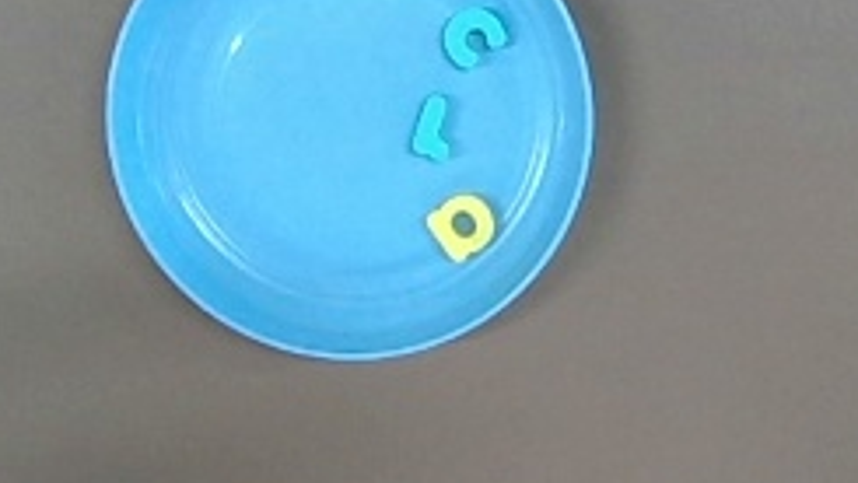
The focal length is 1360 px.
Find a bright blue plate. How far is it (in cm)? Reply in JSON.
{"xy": [295, 180], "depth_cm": 56.9}
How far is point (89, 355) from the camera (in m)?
0.587
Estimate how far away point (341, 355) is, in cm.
56.1
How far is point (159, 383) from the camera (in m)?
0.588
